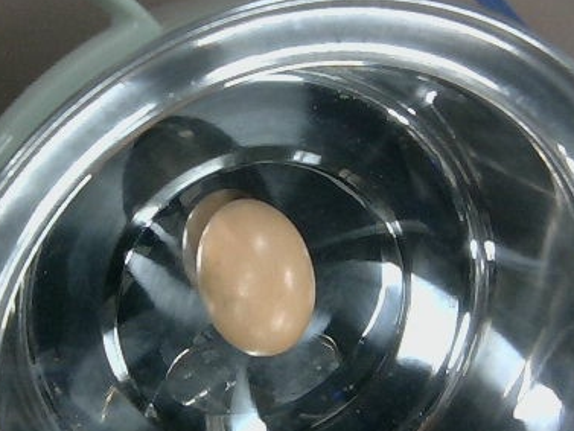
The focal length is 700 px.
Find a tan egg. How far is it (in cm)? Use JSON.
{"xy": [256, 279], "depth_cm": 24.1}
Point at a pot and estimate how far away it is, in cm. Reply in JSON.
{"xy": [469, 192], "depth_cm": 28.2}
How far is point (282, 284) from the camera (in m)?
0.243
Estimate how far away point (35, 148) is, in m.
0.168
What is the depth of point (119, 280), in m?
0.276
